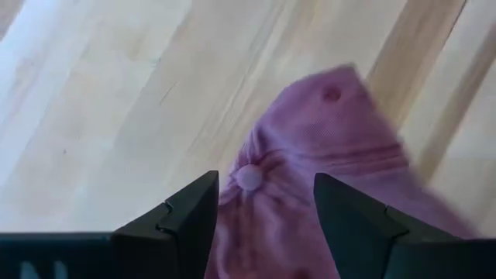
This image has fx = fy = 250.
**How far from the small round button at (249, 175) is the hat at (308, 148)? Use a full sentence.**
Taking depth into account, the hat at (308, 148) and the small round button at (249, 175) are 41 millimeters apart.

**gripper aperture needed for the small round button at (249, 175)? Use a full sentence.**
The real-world width of the small round button at (249, 175) is close to 17 millimeters.

